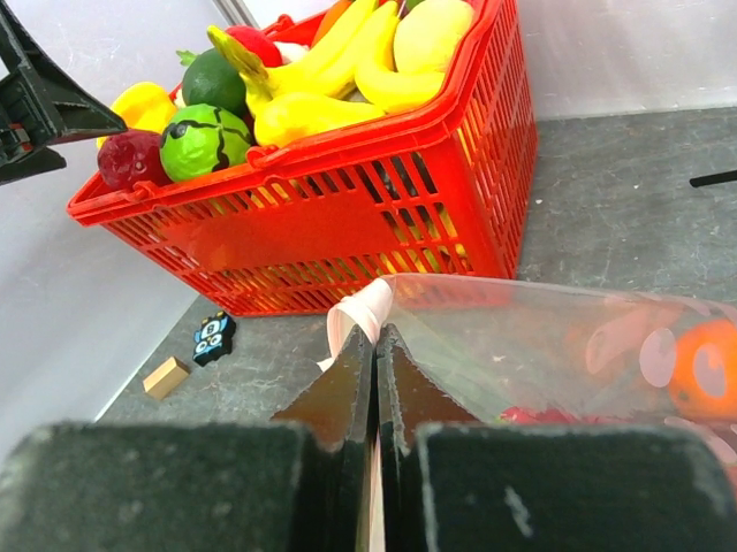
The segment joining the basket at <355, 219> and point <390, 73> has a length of 13.4 cm.
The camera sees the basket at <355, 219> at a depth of 40.9 cm.
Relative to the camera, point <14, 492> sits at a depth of 3.2 cm.
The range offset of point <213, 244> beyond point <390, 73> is 8.0 cm.
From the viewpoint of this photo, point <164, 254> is 55.7 cm away.
